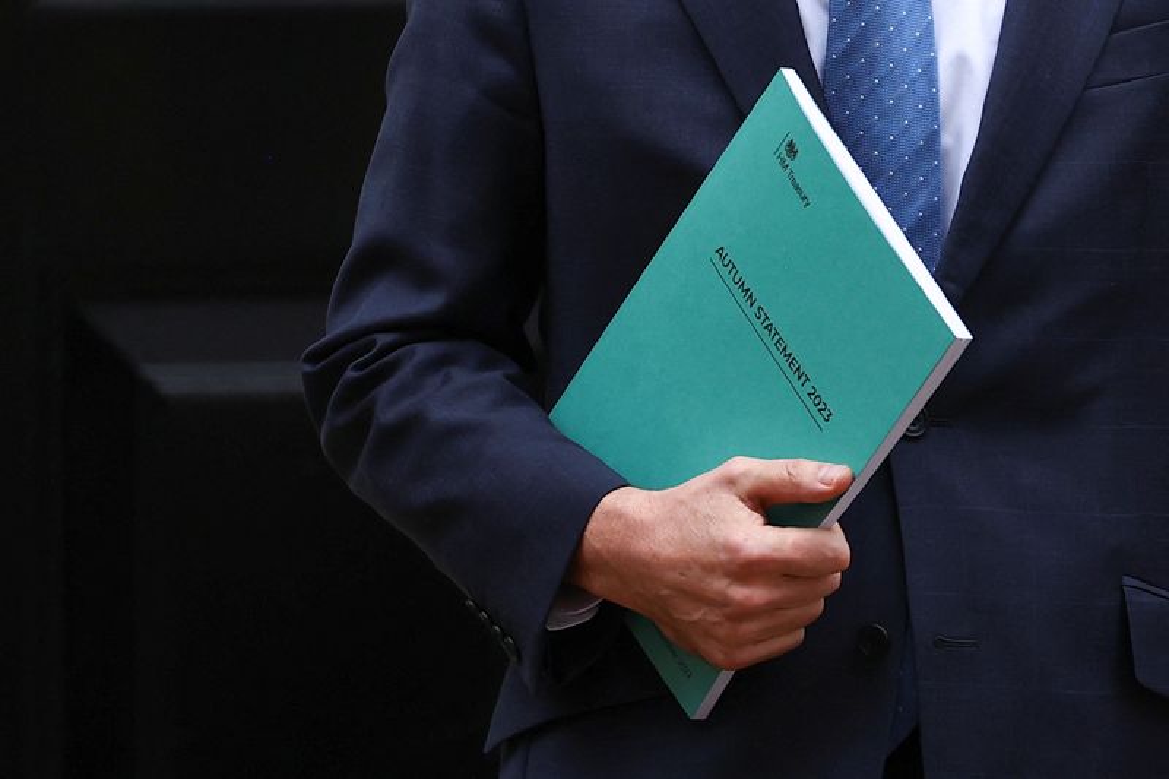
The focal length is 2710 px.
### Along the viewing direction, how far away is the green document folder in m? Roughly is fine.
1.7

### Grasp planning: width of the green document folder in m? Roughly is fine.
0.2

